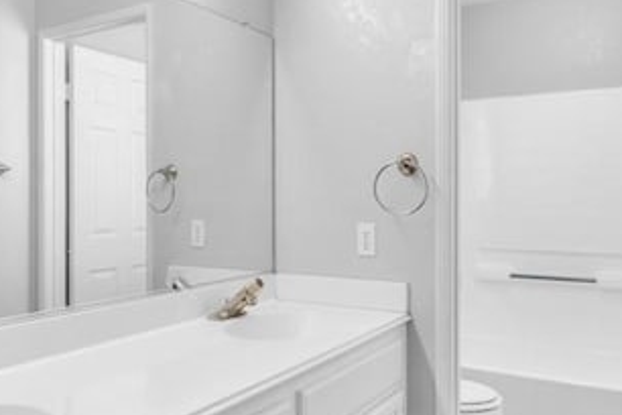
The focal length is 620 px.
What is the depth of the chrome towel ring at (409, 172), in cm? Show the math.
Opposite edges: (404, 153), (404, 217)
Actual size: about 21.7 cm
Size in the image = 217 - 153 = 64 px
Distance from the camera = focal length * actual size / size in the image = 620 * 21.7 / 64 = 210.2 cm
